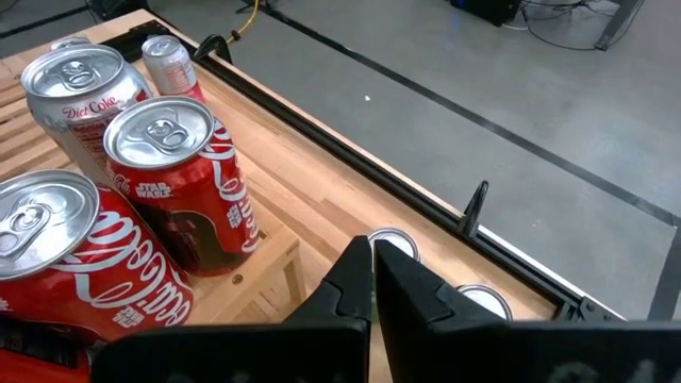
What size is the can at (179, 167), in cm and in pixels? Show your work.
Physical span ≈ 12.2 cm
Edges: (131, 108), (250, 254)
Span in pixels = √((250 - 131)² + (254 - 108)²) = 188 px
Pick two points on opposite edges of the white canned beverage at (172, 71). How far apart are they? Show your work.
Physical span ≈ 6.3 cm
Edges: (153, 79), (191, 64)
Span in pixels = √((191 - 153)² + (79 - 64)²) = 41 px
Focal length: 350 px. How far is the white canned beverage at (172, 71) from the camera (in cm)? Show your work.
Distance from the camera = focal length · physical span / span in pixels = 350 · 6.3 / 41 = 53.8 cm
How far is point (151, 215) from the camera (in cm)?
18.2
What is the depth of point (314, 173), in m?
0.535
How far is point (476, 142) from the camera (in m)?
1.800
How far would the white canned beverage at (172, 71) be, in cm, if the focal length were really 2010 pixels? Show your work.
Distance from the camera = focal length · physical span / span in pixels = 2010 · 6.3 / 41 = 308.9 cm
